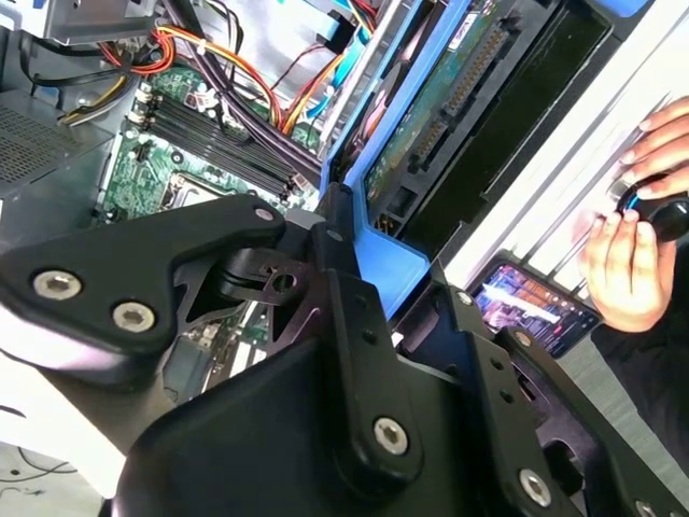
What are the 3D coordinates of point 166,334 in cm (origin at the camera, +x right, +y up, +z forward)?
(-2.8, -1.2, 6.7)

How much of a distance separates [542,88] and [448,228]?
0.155ft

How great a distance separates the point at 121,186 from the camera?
1.332 ft

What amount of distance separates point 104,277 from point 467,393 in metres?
0.073

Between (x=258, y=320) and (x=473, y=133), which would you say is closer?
(x=473, y=133)

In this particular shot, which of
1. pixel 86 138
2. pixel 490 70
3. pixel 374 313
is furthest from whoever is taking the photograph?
pixel 86 138

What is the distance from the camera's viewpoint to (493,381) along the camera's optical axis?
0.088 metres

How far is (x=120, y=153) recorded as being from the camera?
15.33 inches

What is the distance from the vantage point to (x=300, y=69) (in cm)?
36.9

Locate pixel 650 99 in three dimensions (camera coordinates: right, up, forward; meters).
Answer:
(0.279, 0.143, 0.383)

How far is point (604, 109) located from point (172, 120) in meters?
0.390

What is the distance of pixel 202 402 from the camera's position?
65 mm

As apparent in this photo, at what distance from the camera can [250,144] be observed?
0.380 metres

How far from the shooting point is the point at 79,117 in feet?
1.175

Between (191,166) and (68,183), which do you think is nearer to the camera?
(68,183)

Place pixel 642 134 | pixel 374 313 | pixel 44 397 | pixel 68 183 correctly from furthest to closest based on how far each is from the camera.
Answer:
pixel 642 134
pixel 68 183
pixel 374 313
pixel 44 397

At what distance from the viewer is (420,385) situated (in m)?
0.088

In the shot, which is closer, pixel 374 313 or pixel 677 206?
pixel 374 313

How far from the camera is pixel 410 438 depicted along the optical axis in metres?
0.066

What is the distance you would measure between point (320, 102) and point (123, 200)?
0.745ft

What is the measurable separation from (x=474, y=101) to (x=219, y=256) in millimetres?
83

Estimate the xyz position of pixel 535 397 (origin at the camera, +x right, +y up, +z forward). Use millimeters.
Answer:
(49, -36, 108)

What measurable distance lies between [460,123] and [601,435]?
0.087m
